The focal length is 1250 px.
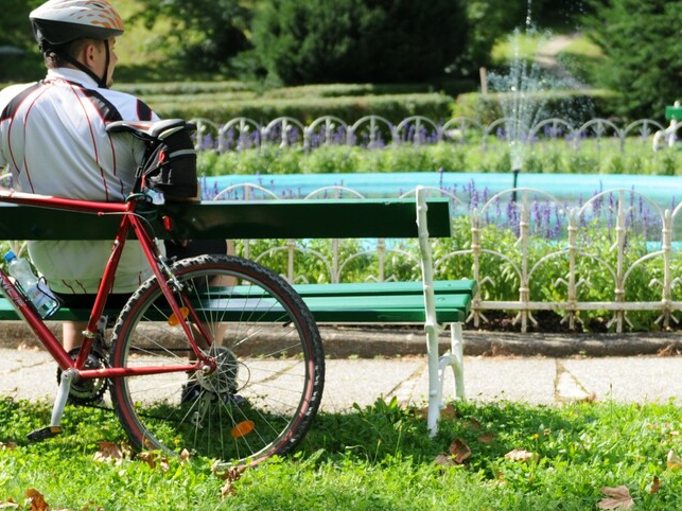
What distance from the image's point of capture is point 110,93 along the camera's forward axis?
4.22 m

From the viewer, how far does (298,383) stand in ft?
16.9

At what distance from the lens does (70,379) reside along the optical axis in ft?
13.4

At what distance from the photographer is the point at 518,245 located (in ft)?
21.7

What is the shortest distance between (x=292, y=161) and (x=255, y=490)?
8.28 meters

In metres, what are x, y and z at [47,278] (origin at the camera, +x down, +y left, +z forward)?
(0.08, 1.02, 4.38)

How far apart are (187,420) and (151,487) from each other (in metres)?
0.64

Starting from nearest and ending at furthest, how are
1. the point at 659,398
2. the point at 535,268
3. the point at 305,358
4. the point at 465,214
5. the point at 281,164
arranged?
the point at 305,358, the point at 659,398, the point at 535,268, the point at 465,214, the point at 281,164

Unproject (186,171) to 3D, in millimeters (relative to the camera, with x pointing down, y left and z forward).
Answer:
(-272, 499, 4060)

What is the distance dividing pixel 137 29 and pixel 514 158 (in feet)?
88.6

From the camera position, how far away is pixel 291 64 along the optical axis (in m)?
22.7

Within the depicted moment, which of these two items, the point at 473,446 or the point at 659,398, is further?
the point at 659,398

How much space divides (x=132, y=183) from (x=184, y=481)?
107 cm

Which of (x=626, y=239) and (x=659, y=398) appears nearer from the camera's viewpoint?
(x=659, y=398)

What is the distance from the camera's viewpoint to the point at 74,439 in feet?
14.2

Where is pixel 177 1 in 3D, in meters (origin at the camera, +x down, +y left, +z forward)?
(-6.45, 4.14, 32.02)

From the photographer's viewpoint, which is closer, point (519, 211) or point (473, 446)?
point (473, 446)

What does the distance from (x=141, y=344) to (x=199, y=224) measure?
1.46 meters

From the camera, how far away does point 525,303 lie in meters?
6.22

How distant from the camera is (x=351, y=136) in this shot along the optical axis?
12761mm

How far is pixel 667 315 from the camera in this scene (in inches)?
245

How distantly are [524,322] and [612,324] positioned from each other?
461 millimetres

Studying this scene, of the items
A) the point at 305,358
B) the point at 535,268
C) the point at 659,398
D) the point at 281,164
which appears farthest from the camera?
the point at 281,164
